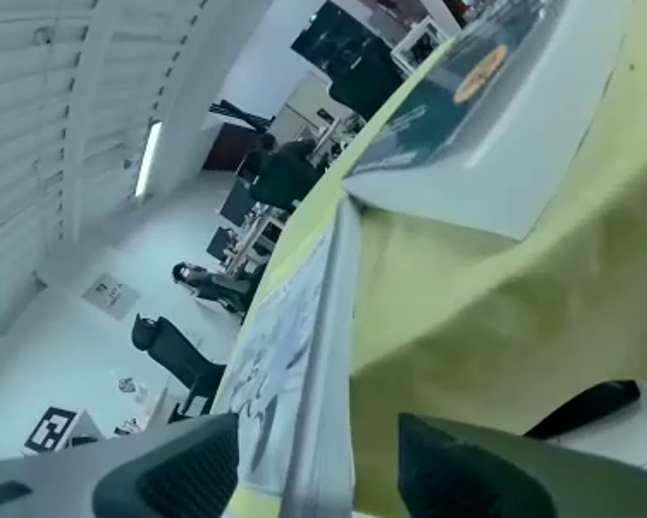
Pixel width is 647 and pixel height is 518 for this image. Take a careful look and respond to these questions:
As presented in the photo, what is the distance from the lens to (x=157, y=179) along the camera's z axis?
395.9 cm

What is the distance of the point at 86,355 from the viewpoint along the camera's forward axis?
81.08 inches

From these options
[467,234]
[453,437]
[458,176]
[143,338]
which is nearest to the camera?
[453,437]

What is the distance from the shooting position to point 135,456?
43 mm

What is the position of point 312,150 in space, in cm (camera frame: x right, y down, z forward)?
(-9.6, -98.8, 231.8)

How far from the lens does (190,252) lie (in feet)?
12.65

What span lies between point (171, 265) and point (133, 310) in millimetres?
936

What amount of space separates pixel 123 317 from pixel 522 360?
141.45 inches

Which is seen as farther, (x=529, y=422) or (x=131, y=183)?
(x=131, y=183)

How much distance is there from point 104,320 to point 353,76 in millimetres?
3447

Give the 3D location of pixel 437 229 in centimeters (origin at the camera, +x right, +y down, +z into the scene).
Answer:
(6.3, -1.7, 13.9)

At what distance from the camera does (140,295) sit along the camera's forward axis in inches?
114.95

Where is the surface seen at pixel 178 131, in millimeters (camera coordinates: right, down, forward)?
(-2233, -2052, 3617)

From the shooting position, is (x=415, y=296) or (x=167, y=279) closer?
(x=415, y=296)

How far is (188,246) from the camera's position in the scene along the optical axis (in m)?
3.90

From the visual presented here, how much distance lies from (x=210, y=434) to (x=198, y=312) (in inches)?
145.31

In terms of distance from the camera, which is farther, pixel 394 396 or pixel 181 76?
pixel 181 76

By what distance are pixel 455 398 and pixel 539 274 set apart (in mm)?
77

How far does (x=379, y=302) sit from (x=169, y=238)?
442.3cm

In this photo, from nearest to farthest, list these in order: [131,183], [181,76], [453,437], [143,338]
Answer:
[453,437] → [143,338] → [181,76] → [131,183]

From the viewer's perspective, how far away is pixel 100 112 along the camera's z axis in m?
2.15

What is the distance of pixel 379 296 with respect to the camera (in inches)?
6.00

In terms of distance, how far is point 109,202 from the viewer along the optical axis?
10.559 feet
